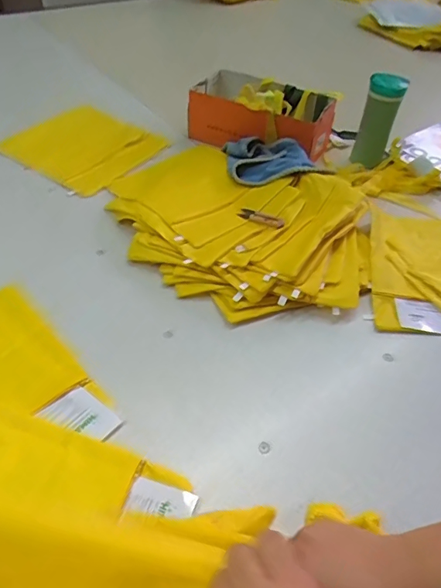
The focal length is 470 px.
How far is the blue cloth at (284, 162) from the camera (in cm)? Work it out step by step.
Edges: (222, 150), (333, 173)
Physical size ≈ 23.2 cm
Size in the image = √((333 − 222)² + (173 − 150)²) = 113 px
Depth = focal length × physical size ÷ size in the image = 470 × 23.2 ÷ 113 = 96.5 cm
